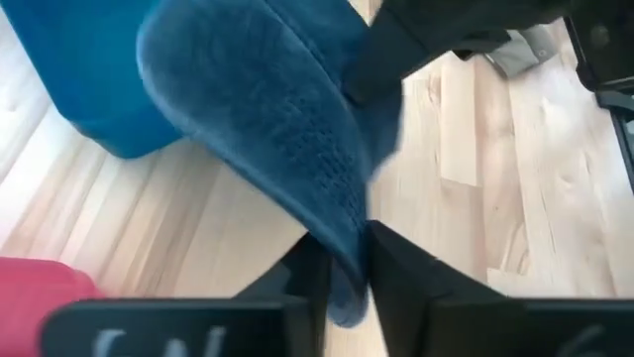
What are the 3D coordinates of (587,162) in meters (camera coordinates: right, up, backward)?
(0.316, 0.023, -0.374)

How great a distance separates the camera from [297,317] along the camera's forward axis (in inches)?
1.81

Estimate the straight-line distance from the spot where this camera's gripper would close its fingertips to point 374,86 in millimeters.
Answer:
62

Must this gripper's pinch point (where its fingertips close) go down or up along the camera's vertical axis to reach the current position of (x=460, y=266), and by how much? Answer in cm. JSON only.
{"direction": "down", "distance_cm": 5.7}

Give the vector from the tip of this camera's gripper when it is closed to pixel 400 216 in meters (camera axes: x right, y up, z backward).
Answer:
(0.064, -0.013, -0.183)

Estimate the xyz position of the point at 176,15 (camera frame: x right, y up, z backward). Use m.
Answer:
(-0.037, 0.043, -0.083)

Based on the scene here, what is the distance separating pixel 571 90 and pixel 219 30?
1.626 ft

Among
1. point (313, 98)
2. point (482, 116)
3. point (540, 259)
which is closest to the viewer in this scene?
point (313, 98)

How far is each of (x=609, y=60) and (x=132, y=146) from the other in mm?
286

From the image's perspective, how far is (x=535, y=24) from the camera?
0.115 meters

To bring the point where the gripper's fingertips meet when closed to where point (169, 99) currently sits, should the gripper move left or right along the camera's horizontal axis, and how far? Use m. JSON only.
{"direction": "left", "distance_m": 0.045}

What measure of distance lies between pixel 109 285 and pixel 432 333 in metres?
0.240

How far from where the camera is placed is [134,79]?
29.0 centimetres

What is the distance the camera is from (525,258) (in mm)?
304

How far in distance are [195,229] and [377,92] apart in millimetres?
185

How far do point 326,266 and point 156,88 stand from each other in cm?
5.9

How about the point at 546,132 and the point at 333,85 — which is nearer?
the point at 333,85

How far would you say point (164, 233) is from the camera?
0.799 ft

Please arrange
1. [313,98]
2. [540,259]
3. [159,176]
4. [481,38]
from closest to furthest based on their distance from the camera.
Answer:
[313,98] → [481,38] → [159,176] → [540,259]

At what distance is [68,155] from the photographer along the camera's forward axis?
25.1 cm

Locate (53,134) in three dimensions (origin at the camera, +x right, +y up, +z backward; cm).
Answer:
(-21.4, 3.8, -25.5)

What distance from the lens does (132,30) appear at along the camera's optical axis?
31.0cm

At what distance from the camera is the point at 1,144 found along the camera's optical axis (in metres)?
0.244

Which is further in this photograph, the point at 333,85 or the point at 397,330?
the point at 333,85

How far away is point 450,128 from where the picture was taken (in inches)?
13.70

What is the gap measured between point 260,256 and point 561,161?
1.161 feet

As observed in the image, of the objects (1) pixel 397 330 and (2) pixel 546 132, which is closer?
(1) pixel 397 330
